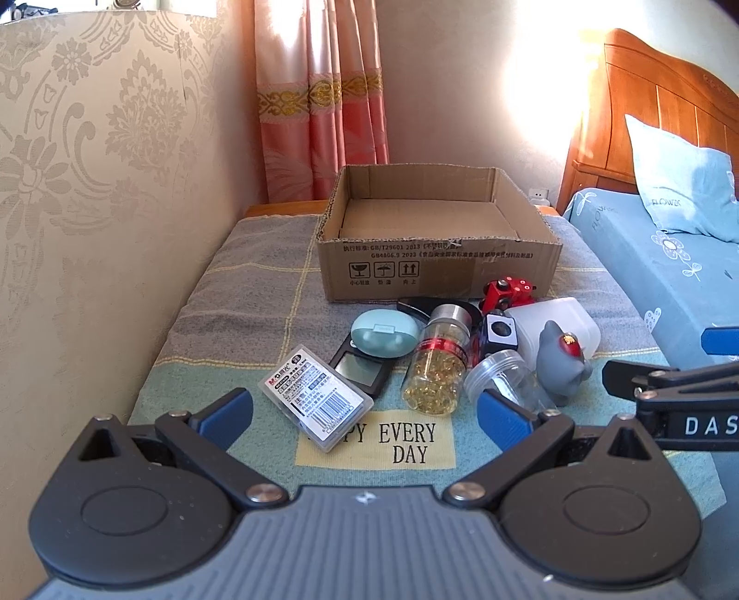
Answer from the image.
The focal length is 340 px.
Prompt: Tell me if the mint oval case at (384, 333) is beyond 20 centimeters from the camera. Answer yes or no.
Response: Yes.

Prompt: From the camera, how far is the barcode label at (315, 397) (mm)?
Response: 263 millimeters.

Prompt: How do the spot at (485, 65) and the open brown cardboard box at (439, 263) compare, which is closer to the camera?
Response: The open brown cardboard box at (439, 263).

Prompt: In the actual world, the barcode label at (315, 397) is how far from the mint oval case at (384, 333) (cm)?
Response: 7.9 centimeters.

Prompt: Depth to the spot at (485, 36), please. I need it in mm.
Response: 824 millimeters.

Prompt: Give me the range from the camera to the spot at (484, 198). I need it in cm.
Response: 52.6 centimeters.

